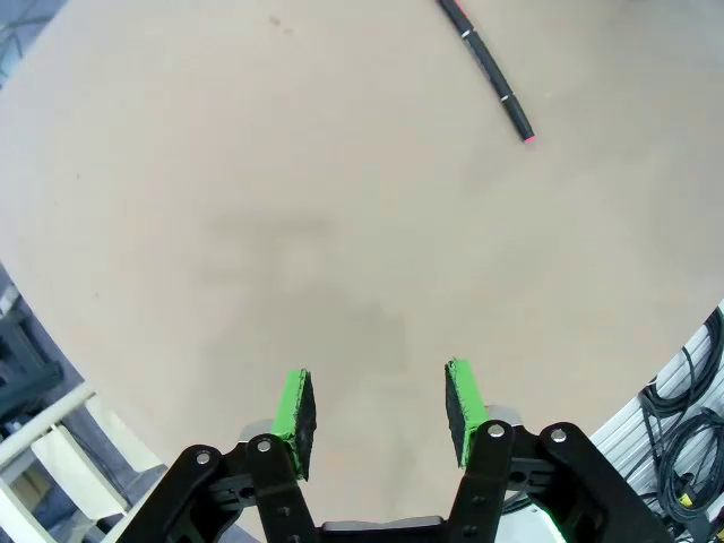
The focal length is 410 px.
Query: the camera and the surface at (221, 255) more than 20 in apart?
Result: Nope
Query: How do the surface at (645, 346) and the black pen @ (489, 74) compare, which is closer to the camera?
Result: The black pen @ (489, 74)
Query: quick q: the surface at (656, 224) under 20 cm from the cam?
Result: Nope
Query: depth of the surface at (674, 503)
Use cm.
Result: 46.4 cm
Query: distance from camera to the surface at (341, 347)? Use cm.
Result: 29.2 cm
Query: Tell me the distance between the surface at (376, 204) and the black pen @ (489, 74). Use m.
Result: 0.120 m
